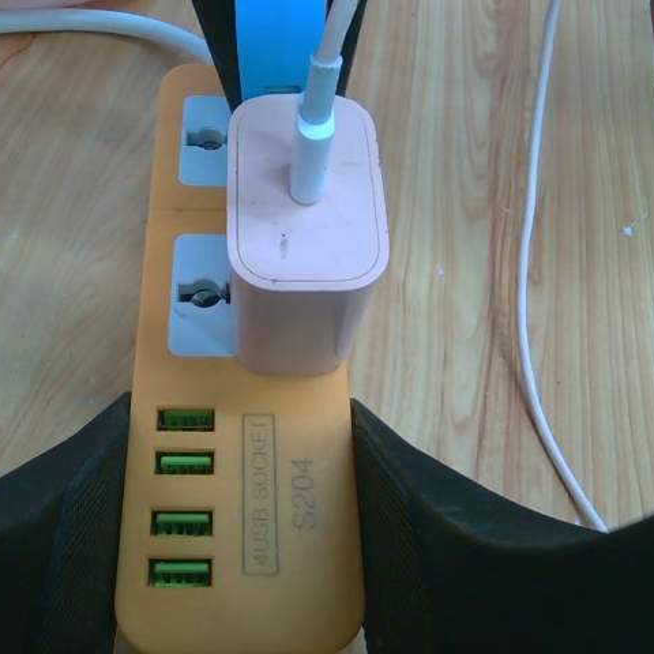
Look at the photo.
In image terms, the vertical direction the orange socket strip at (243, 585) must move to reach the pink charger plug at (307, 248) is up.
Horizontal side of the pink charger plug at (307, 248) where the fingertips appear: left
